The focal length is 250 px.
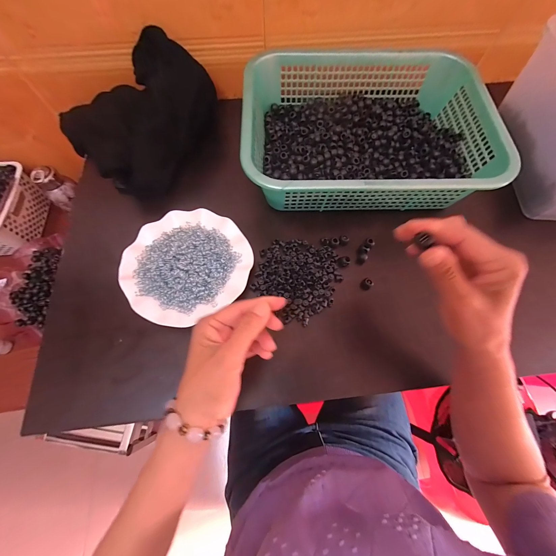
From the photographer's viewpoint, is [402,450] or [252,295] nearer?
[252,295]

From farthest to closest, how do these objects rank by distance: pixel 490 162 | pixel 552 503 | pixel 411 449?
pixel 411 449 → pixel 490 162 → pixel 552 503

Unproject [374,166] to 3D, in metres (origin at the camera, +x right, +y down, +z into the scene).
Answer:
(0.172, -0.198, 0.442)

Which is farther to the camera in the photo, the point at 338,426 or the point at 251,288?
the point at 338,426

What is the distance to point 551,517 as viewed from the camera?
0.748 feet

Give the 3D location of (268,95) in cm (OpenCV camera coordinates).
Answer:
(-1.7, -34.2, 46.7)

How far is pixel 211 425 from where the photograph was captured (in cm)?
22.2

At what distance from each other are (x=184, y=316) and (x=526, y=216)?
59.0 cm

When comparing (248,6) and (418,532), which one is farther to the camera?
(248,6)

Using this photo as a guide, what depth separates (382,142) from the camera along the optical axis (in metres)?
0.448

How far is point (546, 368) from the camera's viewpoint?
36.9 centimetres

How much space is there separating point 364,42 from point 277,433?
773 mm

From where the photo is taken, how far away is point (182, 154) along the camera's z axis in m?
0.455

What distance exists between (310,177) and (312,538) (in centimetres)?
45.1

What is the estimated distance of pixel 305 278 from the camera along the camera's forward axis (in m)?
0.376

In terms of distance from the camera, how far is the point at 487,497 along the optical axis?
29.7 cm

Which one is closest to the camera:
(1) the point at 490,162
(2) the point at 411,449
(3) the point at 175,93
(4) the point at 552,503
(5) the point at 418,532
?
(5) the point at 418,532

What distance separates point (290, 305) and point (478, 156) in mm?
381

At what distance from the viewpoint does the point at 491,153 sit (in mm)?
375

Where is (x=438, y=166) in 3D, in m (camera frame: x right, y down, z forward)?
(0.271, -0.188, 0.420)

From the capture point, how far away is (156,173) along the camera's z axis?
42.1 cm

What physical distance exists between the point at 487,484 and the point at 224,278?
420 millimetres

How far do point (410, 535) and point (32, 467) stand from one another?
1.488 meters
